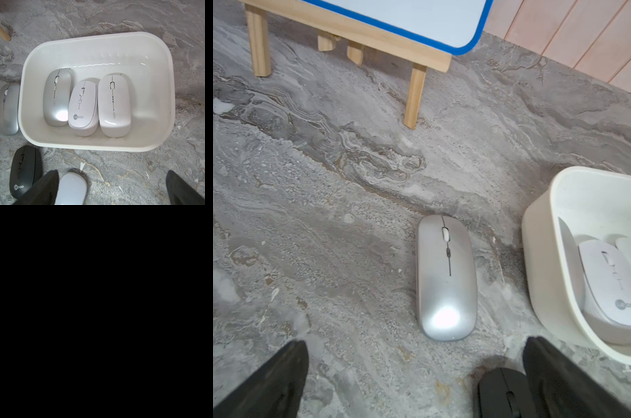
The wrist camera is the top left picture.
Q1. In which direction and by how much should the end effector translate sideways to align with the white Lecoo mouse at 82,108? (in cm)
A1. Roughly 5.5 cm to the left for the white Lecoo mouse at 82,108.

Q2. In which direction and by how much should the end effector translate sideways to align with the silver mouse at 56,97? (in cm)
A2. Roughly 11.2 cm to the left for the silver mouse at 56,97.

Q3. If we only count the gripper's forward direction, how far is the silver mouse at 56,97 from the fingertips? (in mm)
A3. Roughly 163 mm.

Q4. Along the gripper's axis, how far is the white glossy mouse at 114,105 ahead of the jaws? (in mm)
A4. About 131 mm.

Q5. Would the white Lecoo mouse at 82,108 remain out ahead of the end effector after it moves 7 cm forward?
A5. yes

